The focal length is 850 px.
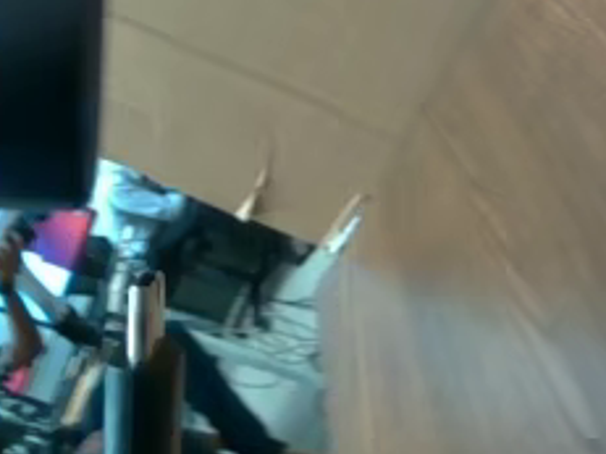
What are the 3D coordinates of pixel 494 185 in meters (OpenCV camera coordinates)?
(0.135, -0.030, 0.646)

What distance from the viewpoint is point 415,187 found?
770mm

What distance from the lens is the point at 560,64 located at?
629 mm

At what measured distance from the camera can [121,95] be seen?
83.9 centimetres

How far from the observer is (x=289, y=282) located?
3.39m

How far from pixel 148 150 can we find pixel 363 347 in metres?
0.31

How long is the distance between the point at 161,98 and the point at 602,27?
0.42 meters

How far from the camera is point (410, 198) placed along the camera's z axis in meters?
0.77

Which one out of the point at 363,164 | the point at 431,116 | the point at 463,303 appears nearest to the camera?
the point at 463,303

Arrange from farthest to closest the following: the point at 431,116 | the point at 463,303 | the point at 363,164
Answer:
the point at 363,164 → the point at 431,116 → the point at 463,303

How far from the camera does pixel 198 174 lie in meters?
0.89

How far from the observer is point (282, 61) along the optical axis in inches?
32.79

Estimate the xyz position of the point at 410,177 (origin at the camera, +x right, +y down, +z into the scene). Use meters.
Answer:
(0.092, -0.045, 0.790)

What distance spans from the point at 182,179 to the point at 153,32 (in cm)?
16.2

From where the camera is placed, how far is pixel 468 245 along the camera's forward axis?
25.45 inches

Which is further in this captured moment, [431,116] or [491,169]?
[431,116]

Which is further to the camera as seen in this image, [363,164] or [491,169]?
[363,164]

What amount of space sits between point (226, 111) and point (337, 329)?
0.792 ft

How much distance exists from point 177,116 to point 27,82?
82.2 centimetres

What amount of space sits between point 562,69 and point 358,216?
0.979 ft

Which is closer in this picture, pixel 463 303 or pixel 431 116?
pixel 463 303

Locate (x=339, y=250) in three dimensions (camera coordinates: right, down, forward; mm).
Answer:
(34, 24, 883)

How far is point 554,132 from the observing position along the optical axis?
60.0cm
